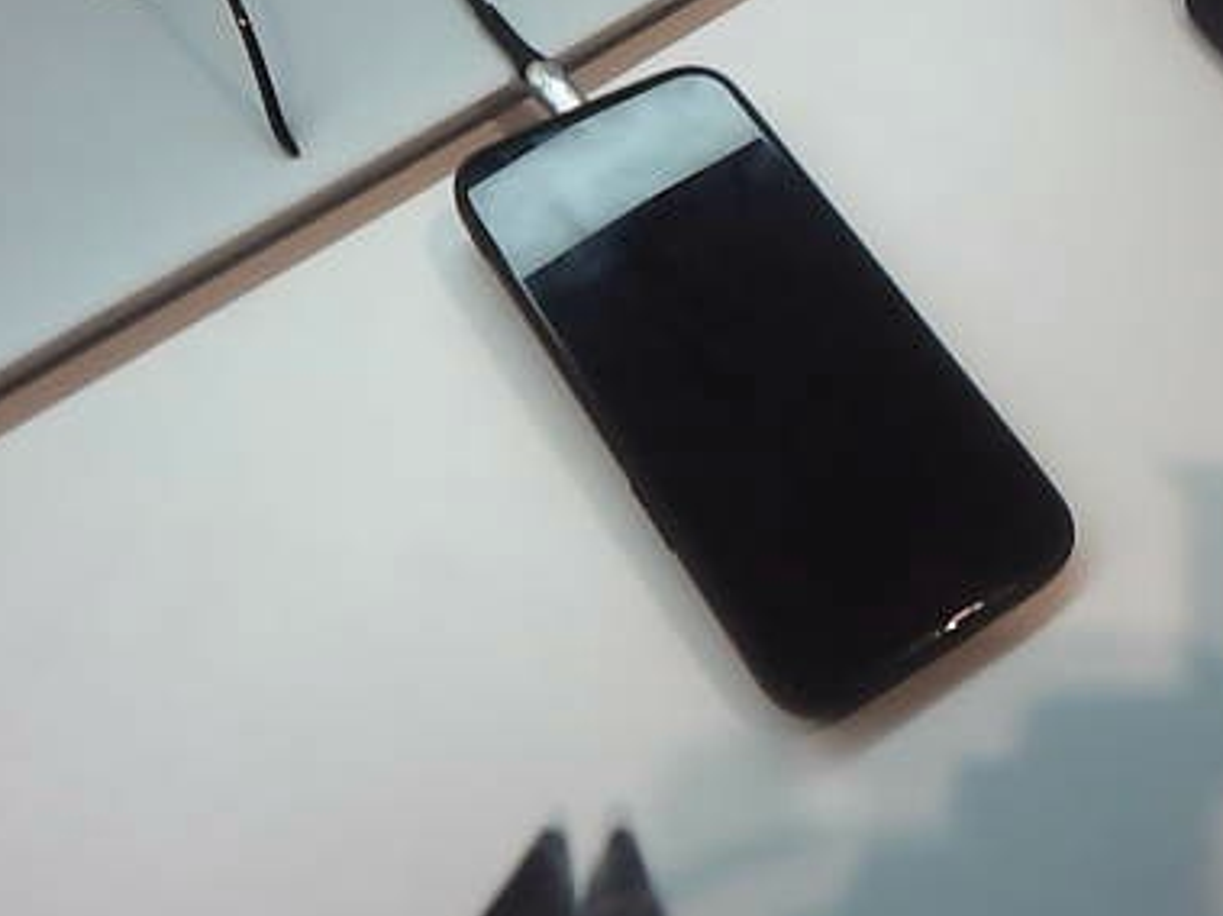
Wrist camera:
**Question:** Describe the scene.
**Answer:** A black smartphone with a dark, reflective screen lies on a white surface, with a cable plugged into its far end. Behind it, at the upper left, is a pale bluish panel with a brownish edge and a thin black curved item on or above it. Two dark, blurry gripper tips point in from the bottom, and a bluish-grey shadow falls across the lower right.

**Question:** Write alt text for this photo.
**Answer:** A black smartphone with a cable plugged into it lies on a white surface.

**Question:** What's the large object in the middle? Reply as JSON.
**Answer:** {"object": "black smartphone"}

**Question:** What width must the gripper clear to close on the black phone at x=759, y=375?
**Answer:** approximately 8.1cm

